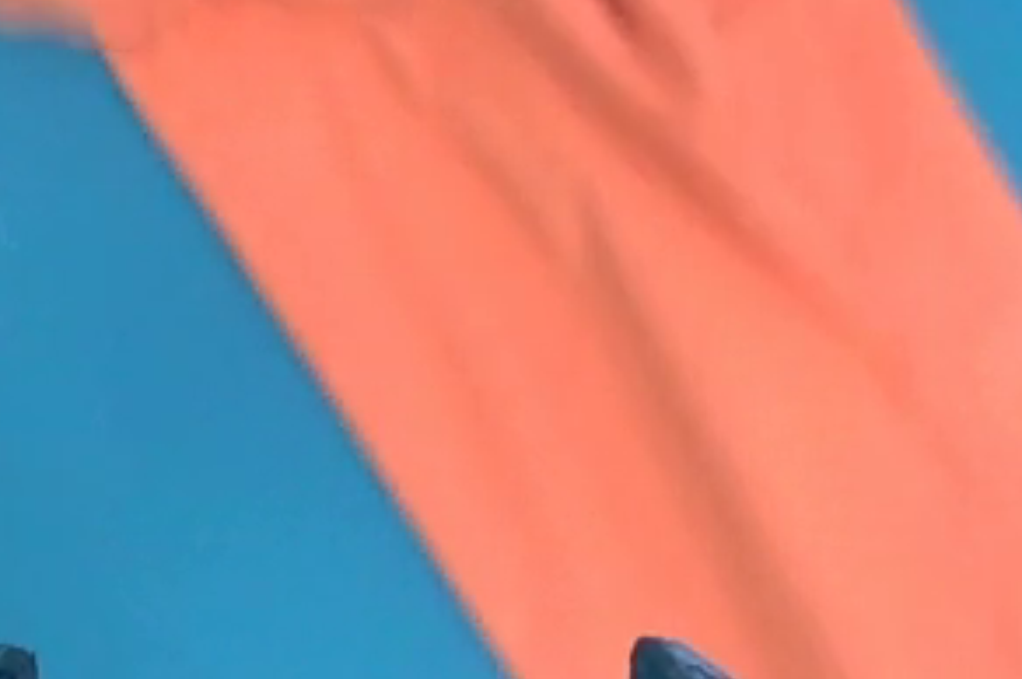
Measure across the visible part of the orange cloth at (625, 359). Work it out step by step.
Physical size: about 19.1 cm
Opposite edges: (426, 542), (939, 71)
Size in pixels = sqrt((939 - 426)^2 + (542 - 71)^2) = 696 px
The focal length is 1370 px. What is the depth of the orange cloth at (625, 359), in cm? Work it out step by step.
Distance = focal length * physical size / size in pixels = 1370 * 19.1 / 696 = 37.6 cm
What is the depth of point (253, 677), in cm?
36.2
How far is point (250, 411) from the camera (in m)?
0.366
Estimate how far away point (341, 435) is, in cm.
36.6
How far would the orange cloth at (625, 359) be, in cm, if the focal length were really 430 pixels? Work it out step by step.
Distance = focal length * physical size / size in pixels = 430 * 19.1 / 696 = 11.8 cm
